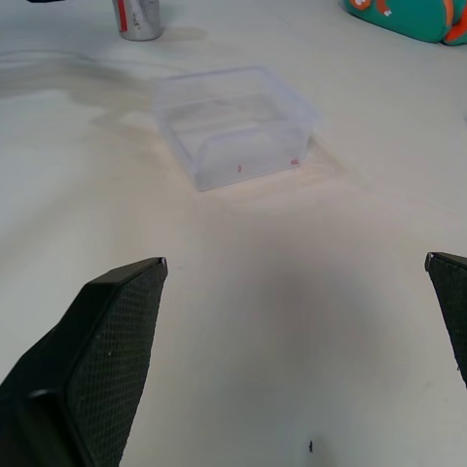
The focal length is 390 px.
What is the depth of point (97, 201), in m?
0.256
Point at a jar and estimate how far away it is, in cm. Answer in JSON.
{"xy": [137, 17], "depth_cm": 45.0}
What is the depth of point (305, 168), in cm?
31.0
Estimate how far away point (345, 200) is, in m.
0.286
